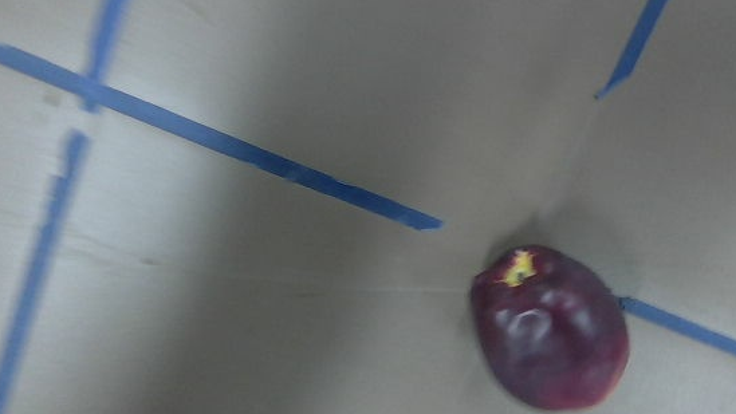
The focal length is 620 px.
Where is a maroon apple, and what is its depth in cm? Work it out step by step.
Position in the image: (550, 326)
Opposite edges: (530, 245), (571, 408)
Apparent size = √((571 - 530)² + (408 - 245)²) = 168 px
True size ≈ 9.1 cm
Depth = focal length · true size / apparent size = 620 · 9.1 / 168 = 33.6 cm
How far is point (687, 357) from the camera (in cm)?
38.5
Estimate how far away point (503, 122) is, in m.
0.33
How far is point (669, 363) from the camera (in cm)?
38.5
